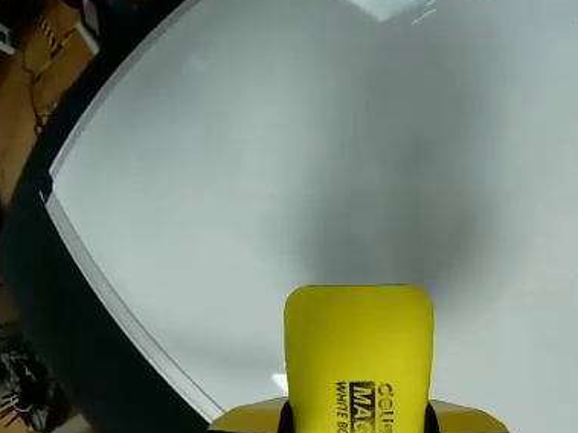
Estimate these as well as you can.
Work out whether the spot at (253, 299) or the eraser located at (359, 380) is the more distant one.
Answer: The spot at (253, 299)
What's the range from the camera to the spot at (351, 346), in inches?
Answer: ~3.3 in
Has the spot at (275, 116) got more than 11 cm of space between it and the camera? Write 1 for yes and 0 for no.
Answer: 1
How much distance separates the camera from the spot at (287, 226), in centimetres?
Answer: ~18.3 cm
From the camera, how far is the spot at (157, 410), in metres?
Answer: ~0.194 m
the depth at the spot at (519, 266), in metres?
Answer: ~0.153 m
